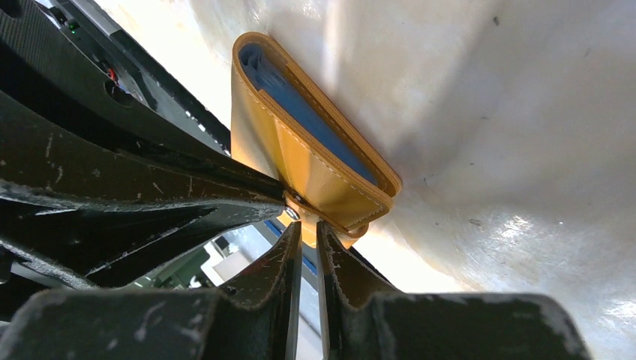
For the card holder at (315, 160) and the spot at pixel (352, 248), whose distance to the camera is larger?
spot at pixel (352, 248)
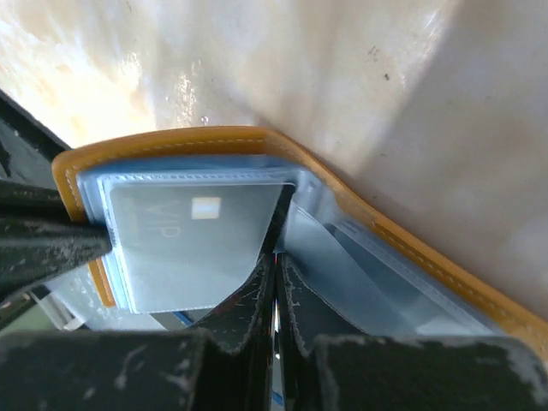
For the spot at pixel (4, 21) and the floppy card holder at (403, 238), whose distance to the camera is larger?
spot at pixel (4, 21)
